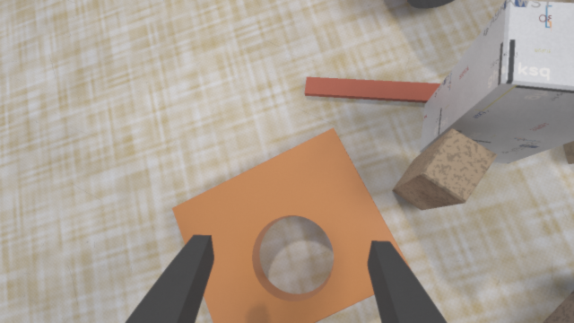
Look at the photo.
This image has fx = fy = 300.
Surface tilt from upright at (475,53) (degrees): 0 degrees
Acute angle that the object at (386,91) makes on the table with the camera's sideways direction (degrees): 7 degrees
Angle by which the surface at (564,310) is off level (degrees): 90 degrees
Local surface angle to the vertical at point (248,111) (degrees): 90 degrees
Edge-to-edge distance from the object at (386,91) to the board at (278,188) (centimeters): 2.4 cm
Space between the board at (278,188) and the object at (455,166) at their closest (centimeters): 1.4 cm
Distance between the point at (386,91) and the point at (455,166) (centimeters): 7.6 cm
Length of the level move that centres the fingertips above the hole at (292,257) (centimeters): 0.7 cm
